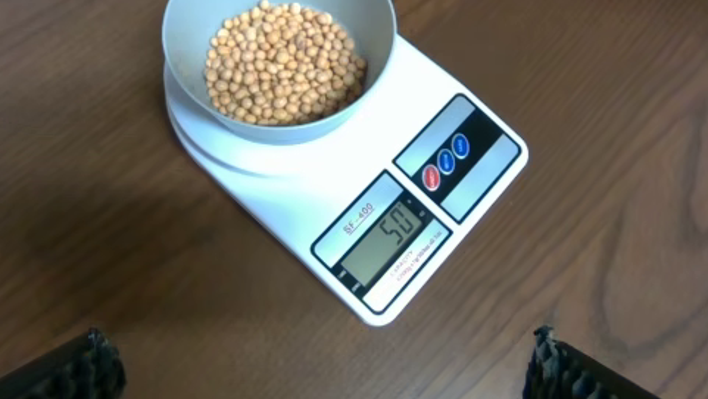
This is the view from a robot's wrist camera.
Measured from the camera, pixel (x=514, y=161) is 30.6cm away.
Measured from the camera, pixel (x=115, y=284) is 27.6cm away.
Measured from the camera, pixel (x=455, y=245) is 28.7cm away.
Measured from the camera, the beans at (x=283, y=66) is 27.2cm away.
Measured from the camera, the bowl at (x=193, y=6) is 25.7cm away.
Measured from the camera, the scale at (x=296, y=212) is 27.6cm away.
